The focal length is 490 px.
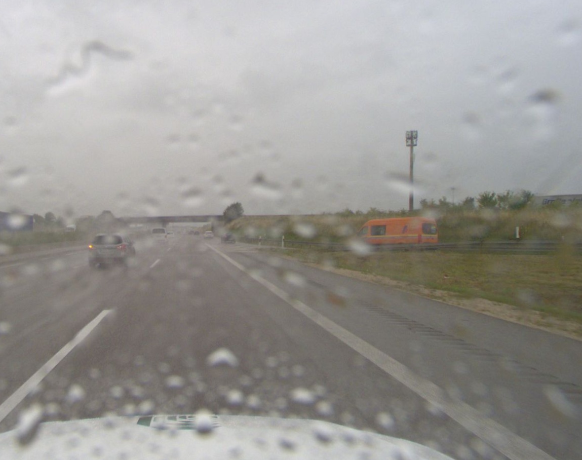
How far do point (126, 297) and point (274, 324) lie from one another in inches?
181

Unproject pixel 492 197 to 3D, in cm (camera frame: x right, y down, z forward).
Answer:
(2125, -355, 6193)

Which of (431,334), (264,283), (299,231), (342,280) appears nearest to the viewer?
(431,334)

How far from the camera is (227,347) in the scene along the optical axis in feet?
20.9

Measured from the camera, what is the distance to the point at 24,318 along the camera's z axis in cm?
791

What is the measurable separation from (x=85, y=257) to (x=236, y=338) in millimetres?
13253

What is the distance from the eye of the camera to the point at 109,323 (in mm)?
7797

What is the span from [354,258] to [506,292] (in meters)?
14.2

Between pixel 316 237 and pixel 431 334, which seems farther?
pixel 316 237

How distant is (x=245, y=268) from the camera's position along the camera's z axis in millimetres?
19769

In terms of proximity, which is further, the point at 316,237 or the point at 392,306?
the point at 316,237

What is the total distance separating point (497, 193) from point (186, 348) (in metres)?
60.3

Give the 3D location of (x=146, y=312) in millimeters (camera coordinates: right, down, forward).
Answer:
(-2750, 1550, 8919)

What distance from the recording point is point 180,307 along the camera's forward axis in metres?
9.64

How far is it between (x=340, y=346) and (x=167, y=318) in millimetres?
3266

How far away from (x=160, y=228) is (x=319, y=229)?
19865mm

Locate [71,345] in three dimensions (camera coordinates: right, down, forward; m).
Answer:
(-2.96, 1.56, 6.16)

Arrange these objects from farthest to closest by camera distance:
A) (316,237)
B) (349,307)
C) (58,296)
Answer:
(316,237)
(58,296)
(349,307)

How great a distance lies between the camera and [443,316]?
9251 millimetres

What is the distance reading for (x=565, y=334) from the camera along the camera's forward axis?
8.11 meters

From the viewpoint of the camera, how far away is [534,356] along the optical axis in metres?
6.55

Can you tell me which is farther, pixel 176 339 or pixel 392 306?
pixel 392 306

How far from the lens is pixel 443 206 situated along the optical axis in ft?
192
